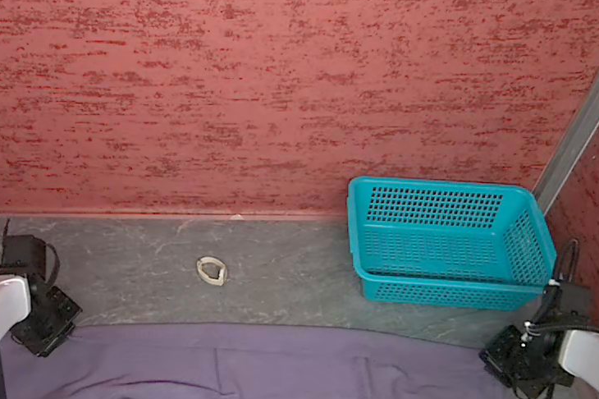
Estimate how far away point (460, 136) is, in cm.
111.4
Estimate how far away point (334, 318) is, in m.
1.09
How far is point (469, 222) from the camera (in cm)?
120.7
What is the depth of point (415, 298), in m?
1.18
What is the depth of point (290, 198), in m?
1.24
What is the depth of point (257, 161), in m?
1.15
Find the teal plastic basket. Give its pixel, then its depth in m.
(416, 241), 1.205 m
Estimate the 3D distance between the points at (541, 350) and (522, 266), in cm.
39.2
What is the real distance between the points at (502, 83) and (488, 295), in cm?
38.8
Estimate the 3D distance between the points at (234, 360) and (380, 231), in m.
0.44
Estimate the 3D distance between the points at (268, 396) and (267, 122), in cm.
49.1
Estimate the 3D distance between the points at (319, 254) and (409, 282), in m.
0.20
